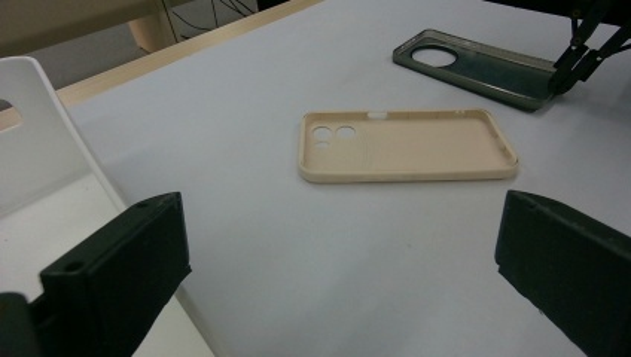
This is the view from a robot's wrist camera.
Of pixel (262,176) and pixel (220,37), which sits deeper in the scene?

Probably pixel (220,37).

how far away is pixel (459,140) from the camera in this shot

28.1 centimetres, roughly.

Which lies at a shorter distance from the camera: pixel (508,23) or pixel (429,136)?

I'd say pixel (429,136).

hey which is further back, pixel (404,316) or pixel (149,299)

Pixel (404,316) is more distant.

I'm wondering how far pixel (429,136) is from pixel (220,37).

I get 37.7 centimetres.

